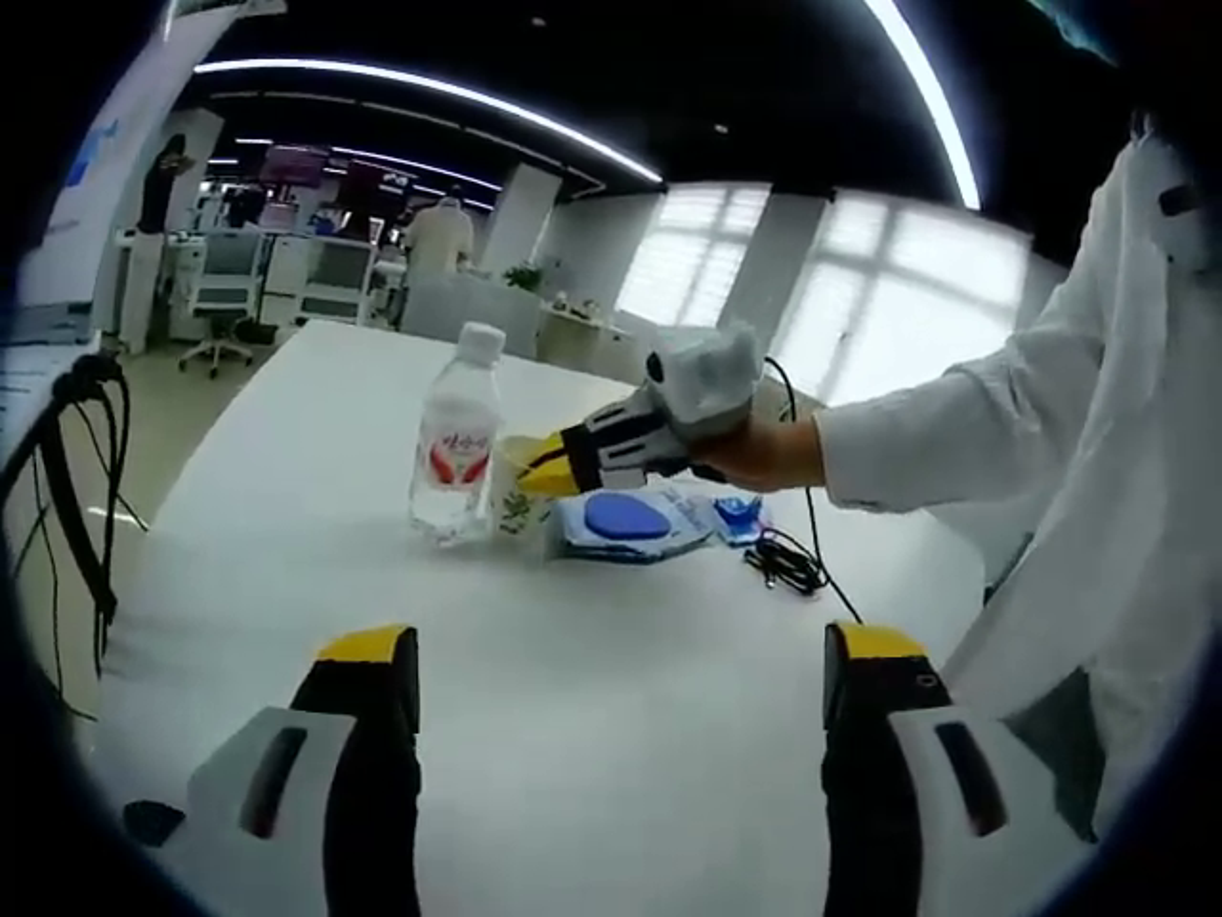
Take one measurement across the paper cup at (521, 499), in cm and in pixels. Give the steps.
Actual span ≈ 9.0 cm
Edges: (521, 436), (521, 541)
Span in the image = 541 − 436 = 105 px
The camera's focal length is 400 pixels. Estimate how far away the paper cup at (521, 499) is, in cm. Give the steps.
Depth = focal length × actual span / span in the image = 400 × 9.0 / 105 = 34.3 cm
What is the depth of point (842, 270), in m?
2.486
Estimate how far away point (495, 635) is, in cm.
24.6
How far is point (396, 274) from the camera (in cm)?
280.6
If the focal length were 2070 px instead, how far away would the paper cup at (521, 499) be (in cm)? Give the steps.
Depth = focal length × actual span / span in the image = 2070 × 9.0 / 105 = 177.4 cm
